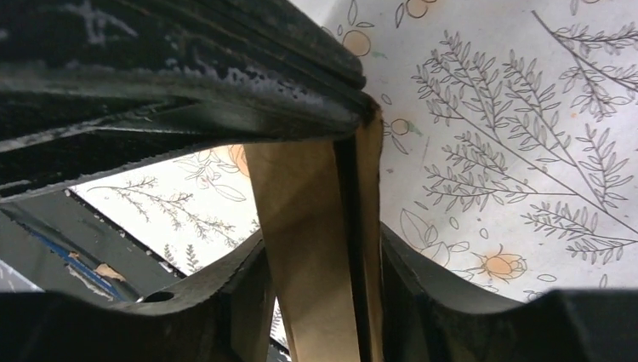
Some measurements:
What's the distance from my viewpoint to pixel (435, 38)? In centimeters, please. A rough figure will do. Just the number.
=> 15
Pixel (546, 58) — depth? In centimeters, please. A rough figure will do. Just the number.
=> 15
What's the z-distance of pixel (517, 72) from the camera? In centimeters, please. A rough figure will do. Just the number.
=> 15
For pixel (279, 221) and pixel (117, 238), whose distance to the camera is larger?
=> pixel (117, 238)
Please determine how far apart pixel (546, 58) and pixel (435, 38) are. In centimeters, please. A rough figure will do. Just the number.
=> 4
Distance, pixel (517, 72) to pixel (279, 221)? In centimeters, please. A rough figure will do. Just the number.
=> 12
